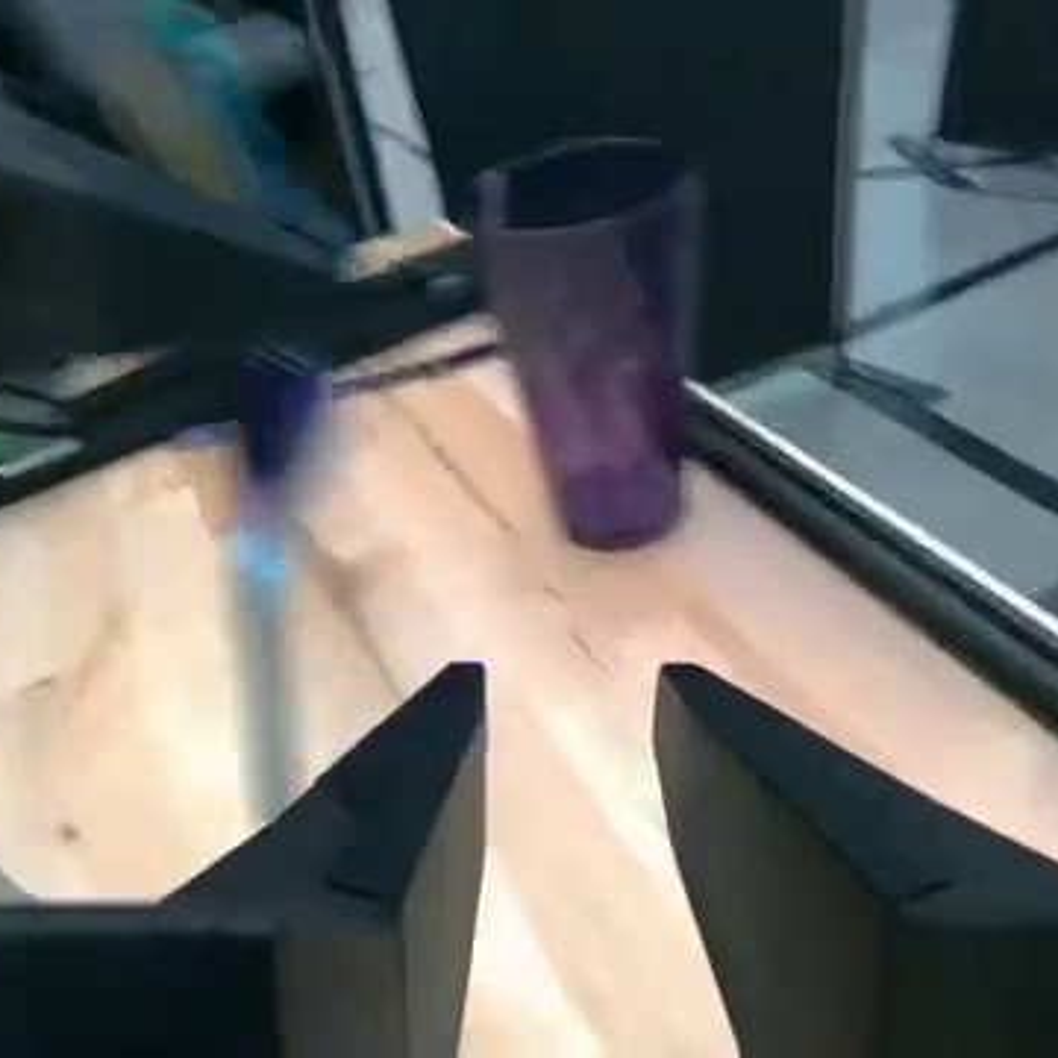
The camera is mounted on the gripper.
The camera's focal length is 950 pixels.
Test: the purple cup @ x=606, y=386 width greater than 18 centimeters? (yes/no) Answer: no
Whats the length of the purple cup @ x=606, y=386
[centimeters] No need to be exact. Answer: 17 centimeters
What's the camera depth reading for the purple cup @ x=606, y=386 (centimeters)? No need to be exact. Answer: 37 centimeters
